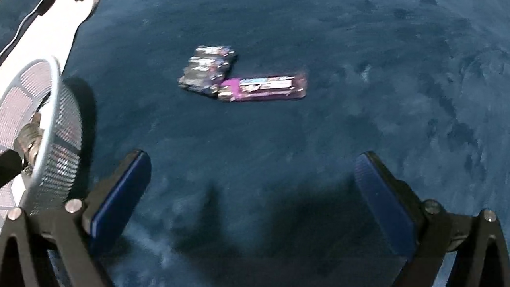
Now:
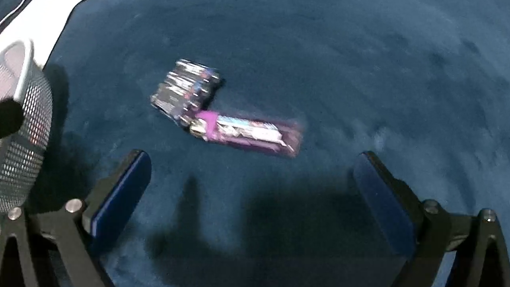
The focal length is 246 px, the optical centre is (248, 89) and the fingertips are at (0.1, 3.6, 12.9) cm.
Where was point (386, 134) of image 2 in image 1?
[371, 69]
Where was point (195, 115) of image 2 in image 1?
[221, 84]
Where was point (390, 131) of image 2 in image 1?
[373, 67]
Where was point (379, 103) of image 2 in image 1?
[361, 49]
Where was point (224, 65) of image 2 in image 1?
[235, 44]
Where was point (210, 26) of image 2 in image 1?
[215, 18]
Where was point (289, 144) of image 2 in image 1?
[298, 87]
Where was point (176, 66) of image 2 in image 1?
[196, 52]
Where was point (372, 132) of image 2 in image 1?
[359, 71]
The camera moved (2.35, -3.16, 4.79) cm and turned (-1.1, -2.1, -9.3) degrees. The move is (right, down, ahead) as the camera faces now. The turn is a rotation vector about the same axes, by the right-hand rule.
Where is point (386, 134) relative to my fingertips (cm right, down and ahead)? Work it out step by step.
Same point in image 1: (371, 69)
Lens distortion: too large to triangulate
Depth ~ 14.1 cm
Right of the camera ~ 9.0 cm
Down from the camera ~ 3.0 cm
Offset = (right, down, depth) - fingertips = (9.0, 3.0, 14.1) - (0.1, 3.6, 12.9) = (8.9, -0.6, 1.2) cm
Between the fingers? no
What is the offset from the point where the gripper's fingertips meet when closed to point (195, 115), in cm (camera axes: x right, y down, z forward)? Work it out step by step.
Same point in image 1: (221, 84)
Lens distortion: small
Without the rotation = (221, 84) rotated by (1.1, 2.1, 9.3) degrees = (232, 76)
Parallax in y = 76 - 115 = -39 px
Pixels from centre = 76 - 89 = -13 px
Depth = (focal length * move down - pixels from centre * move ahead) / parallax = (246 * (-3.16) - (-13) * 4.79) / (-39) = (-777.36 - (-62.27)) / (-39) = -715.09 / (-39) = 18.3 cm
Right of the camera = (x - centre x) * depth / focal length = (195 - 248) * 18.3 / 246 = -3.9 cm
Down from the camera = (y - centre y) * depth / focal length = (115 - 89) * 18.3 / 246 = 1.9 cm
Offset = (right, down, depth) - fingertips = (-3.9, 1.9, 18.3) - (0.1, 3.6, 12.9) = (-4.0, -1.7, 5.4) cm
Between the fingers? no
